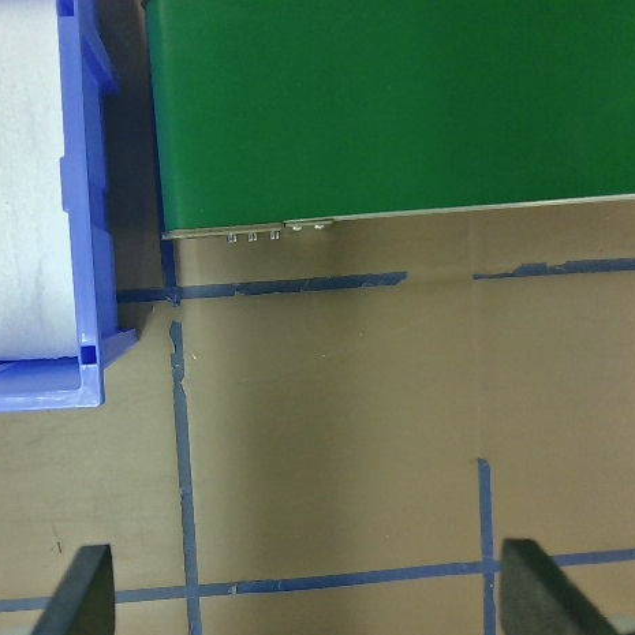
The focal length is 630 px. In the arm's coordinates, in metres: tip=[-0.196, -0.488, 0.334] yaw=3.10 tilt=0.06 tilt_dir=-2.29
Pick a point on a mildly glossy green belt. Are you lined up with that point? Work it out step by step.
Mildly glossy green belt: at (305, 109)
Where the gripper would land: (252, 378)
Error right in the picture ≈ 0.034 m
Error up in the picture ≈ 0.187 m
Picture right, in the arm's axes = (cos(yaw), sin(yaw)) = (cos(3.10), sin(3.10)) = (-0.999, 0.042)
Picture up, in the arm's axes = (-sin(yaw), cos(yaw)) = (-0.042, -0.999)
Move = error right * picture right + error up * picture up = 0.034 * (-0.999, 0.042) + 0.187 * (-0.042, -0.999) = (-0.042, -0.185) m
Goal = tip + move = (-0.196, -0.488) + (-0.042, -0.185) = (-0.238, -0.673) m
Length of the move = sqrt((-0.042)^2 + (-0.185)^2) = 0.190 m
Lined up (within 0.02 m)? 0.190 >= 0.02, so no
